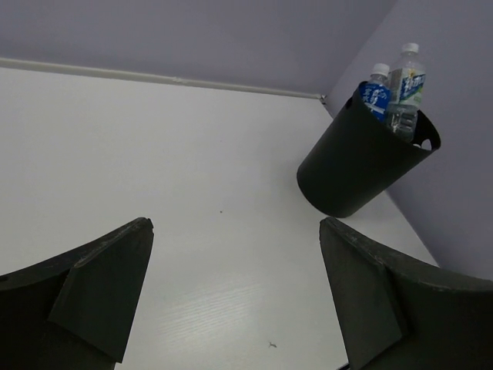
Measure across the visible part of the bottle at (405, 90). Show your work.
True span ≈ 5.6 cm
Edge pixels: (390, 88), (421, 94)
Span in pixels = √((421 - 390)² + (94 - 88)²) = 32 px
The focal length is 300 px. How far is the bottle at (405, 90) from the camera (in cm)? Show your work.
Distance = focal length · true span / span in pixels = 300 · 5.6 / 32 = 52.5 cm
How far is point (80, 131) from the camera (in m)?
0.551
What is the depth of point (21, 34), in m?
0.569
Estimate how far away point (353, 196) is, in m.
0.649
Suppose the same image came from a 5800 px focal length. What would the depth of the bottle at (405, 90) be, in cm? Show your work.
Distance = focal length · true span / span in pixels = 5800 · 5.6 / 32 = 1015.0 cm
